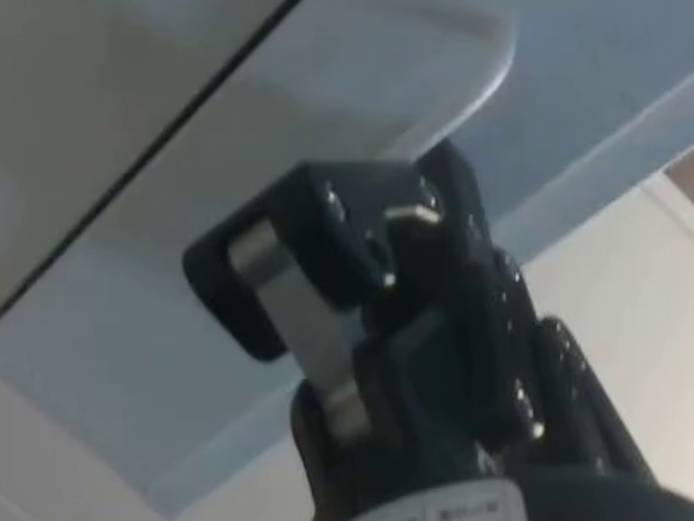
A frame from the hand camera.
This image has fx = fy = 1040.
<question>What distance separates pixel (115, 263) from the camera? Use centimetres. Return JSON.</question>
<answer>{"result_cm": 31.6}</answer>
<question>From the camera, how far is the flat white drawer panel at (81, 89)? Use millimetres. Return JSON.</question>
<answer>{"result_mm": 294}</answer>
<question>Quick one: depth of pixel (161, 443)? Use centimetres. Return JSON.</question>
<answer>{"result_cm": 34.5}</answer>
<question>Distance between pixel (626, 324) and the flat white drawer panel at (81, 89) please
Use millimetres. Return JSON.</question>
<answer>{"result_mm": 1042}</answer>
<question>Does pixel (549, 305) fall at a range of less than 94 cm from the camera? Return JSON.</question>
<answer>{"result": false}</answer>
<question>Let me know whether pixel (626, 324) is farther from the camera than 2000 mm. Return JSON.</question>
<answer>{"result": false}</answer>
